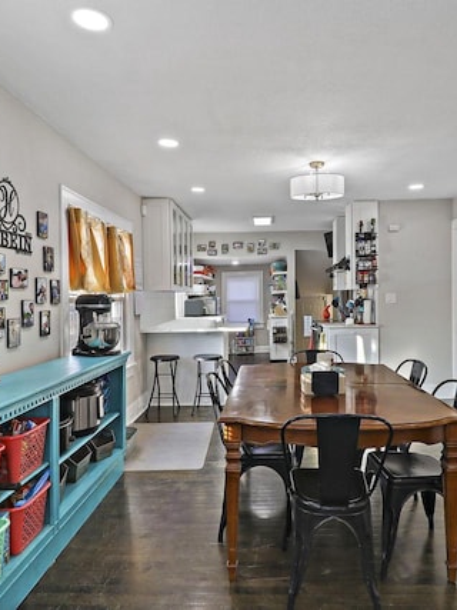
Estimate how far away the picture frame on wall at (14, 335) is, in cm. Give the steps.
Edge pixels: (13, 317), (13, 349)
Real size ≈ 18.2 cm
Size in pixels = 349 − 317 = 32 px
Focal length ≈ 460 px
Depth = focal length × real size ÷ size in pixels = 460 × 18.2 ÷ 32 = 261.6 cm
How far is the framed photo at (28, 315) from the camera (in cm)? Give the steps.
Edge pixels: (27, 300), (27, 328)
Real size ≈ 17.5 cm
Size in pixels = 328 − 300 = 28 px
Depth = focal length × real size ÷ size in pixels = 460 × 17.5 ÷ 28 = 287.5 cm
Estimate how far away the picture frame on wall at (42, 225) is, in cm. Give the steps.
Edge pixels: (42, 211), (42, 239)
Real size ≈ 18.7 cm
Size in pixels = 239 − 211 = 28 px
Depth = focal length × real size ÷ size in pixels = 460 × 18.7 ÷ 28 = 307.2 cm
